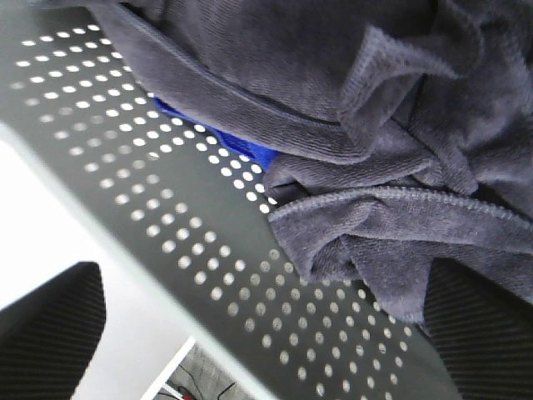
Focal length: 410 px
From the end effector fingertips to the grey perforated basket near [167, 217] it is 9.2 cm.
The along-axis distance from the fingertips to the towel near [392, 126] works out to 9.6 cm.
Horizontally, the towel near [392, 126] is offset from the gripper to the right.
In gripper coordinates, the vertical delta from the gripper's pointing axis to the towel near [392, 126] is 2.6 cm up.
